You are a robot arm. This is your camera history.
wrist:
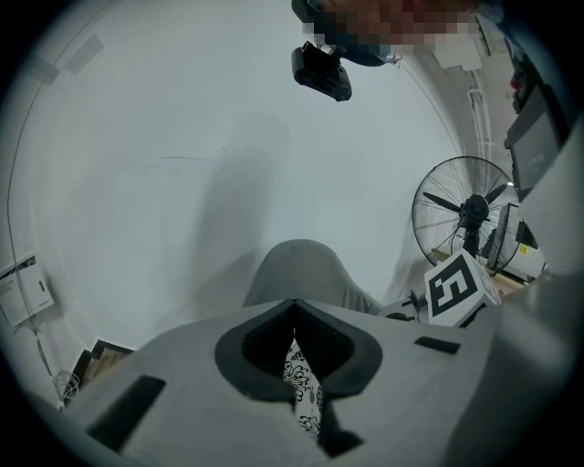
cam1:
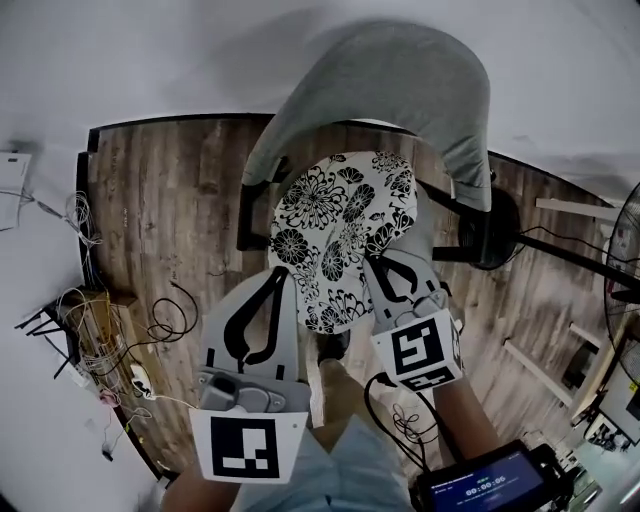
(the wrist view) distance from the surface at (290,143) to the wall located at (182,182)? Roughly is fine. 36 cm
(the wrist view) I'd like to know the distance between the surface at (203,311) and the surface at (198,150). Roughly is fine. 56 cm
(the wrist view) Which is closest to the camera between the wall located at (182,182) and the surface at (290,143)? the wall located at (182,182)
